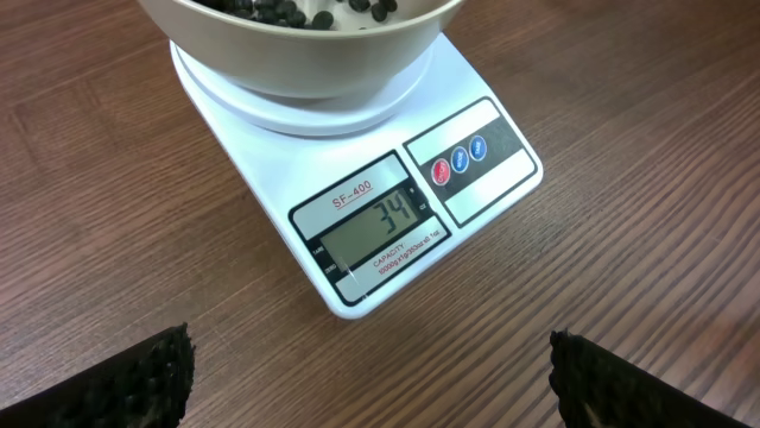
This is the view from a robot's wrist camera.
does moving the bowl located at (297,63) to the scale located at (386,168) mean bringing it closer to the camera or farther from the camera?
Farther.
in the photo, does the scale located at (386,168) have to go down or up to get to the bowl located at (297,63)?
Up.
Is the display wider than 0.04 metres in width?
No.
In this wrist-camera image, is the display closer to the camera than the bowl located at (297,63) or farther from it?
Farther.
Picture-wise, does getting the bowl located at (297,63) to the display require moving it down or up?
Down.
